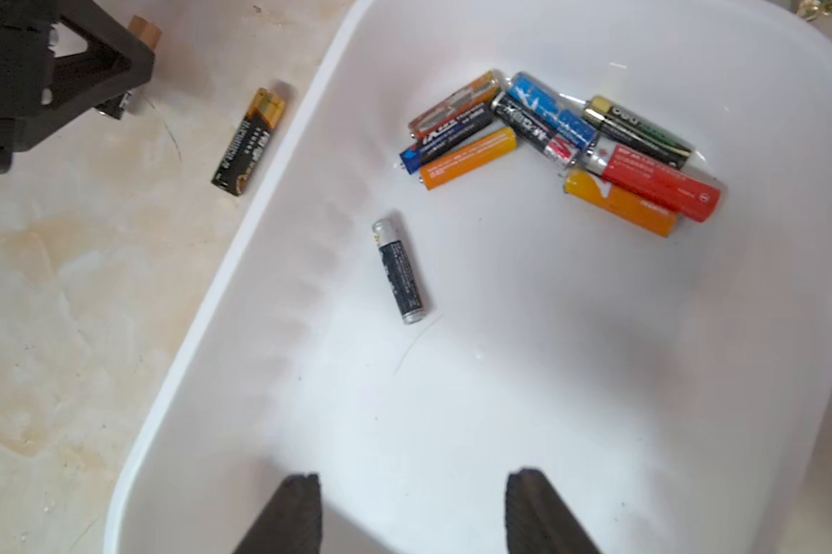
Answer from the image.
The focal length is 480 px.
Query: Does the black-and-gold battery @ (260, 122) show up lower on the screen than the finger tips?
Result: No.
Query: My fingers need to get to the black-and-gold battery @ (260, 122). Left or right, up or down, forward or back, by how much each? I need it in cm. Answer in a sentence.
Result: Head 7.2 cm left, 3.0 cm up and 16.8 cm forward.
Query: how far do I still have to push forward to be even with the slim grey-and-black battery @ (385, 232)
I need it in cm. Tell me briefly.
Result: Estimated 13.1 cm.
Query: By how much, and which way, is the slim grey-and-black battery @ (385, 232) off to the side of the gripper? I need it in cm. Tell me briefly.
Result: About 1.1 cm left.
